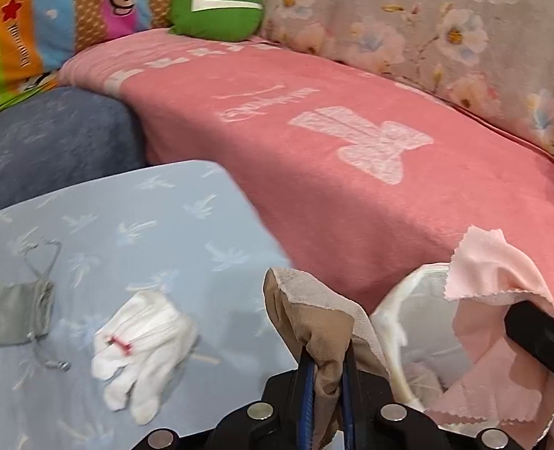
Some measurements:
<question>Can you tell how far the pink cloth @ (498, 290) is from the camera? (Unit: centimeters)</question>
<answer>Somewhere near 11 centimeters.</answer>
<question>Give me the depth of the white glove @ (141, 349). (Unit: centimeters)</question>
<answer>24 centimeters from the camera.</answer>
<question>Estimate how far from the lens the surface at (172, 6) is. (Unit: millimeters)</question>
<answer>The depth is 960 millimeters.</answer>
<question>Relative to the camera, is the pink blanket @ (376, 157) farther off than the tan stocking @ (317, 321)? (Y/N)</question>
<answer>Y.</answer>
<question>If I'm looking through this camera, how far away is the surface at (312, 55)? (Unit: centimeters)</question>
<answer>Close to 103 centimeters.</answer>
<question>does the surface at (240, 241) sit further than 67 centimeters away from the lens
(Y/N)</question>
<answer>N.</answer>
